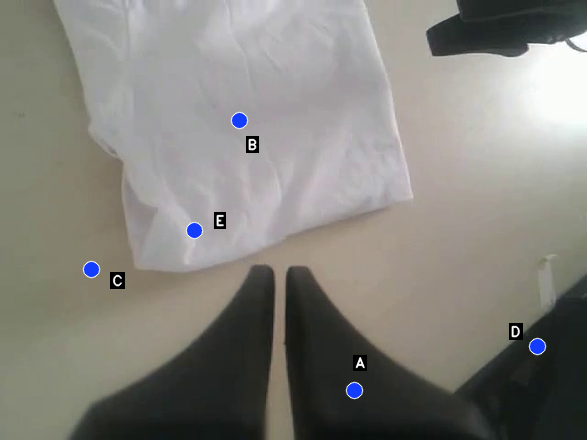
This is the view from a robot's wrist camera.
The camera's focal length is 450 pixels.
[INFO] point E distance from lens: 317 mm
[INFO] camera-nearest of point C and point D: point C
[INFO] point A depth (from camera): 66 mm
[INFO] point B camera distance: 353 mm
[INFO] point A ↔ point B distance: 305 mm
